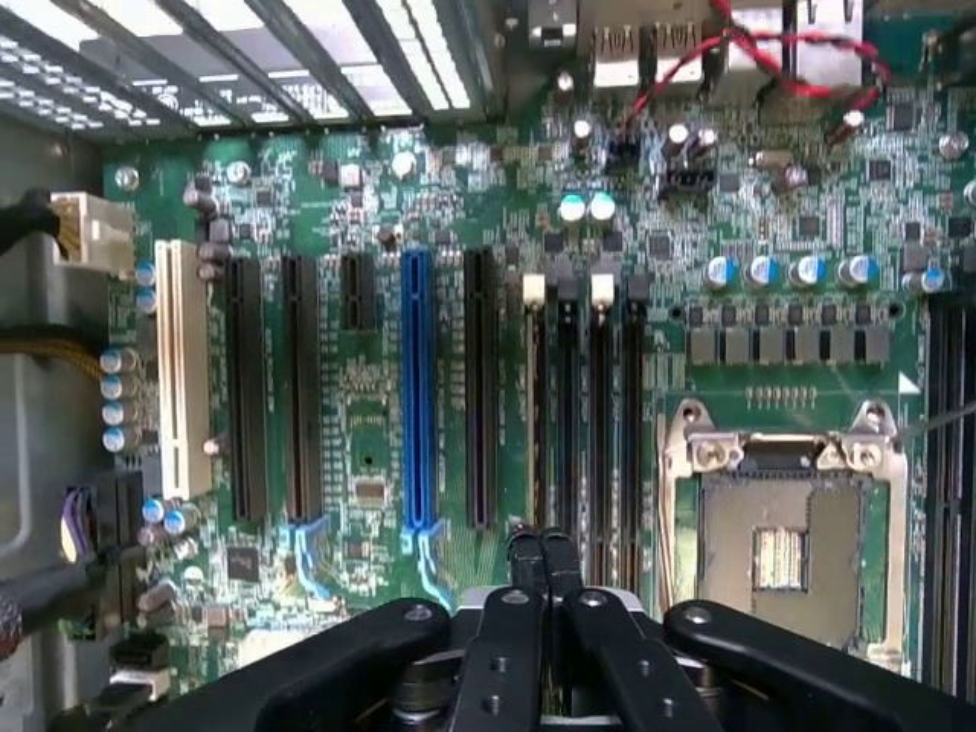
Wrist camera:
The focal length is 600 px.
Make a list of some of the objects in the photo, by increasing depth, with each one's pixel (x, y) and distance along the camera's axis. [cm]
cylindrical capacitor: [851, 122]; 17.3 cm
cylindrical capacitor: [931, 281]; 17.6 cm
cylindrical capacitor: [793, 177]; 17.6 cm
cylindrical capacitor: [857, 270]; 17.8 cm
cylindrical capacitor: [676, 138]; 17.9 cm
cylindrical capacitor: [809, 270]; 18.0 cm
cylindrical capacitor: [761, 272]; 18.1 cm
cylindrical capacitor: [719, 273]; 18.3 cm
green motherboard: [700, 360]; 18.7 cm
black RAM slot: [479, 266]; 19.1 cm
white PCI slot: [182, 296]; 19.5 cm
blue PCIe slot: [418, 330]; 19.6 cm
black RAM slot: [302, 459]; 20.2 cm
black RAM slot: [244, 342]; 20.3 cm
cylindrical capacitor: [183, 519]; 20.6 cm
cylindrical capacitor: [113, 414]; 20.6 cm
cylindrical capacitor: [122, 385]; 20.6 cm
cylindrical capacitor: [116, 439]; 20.6 cm
cylindrical capacitor: [122, 359]; 20.7 cm
cylindrical capacitor: [163, 592]; 21.3 cm

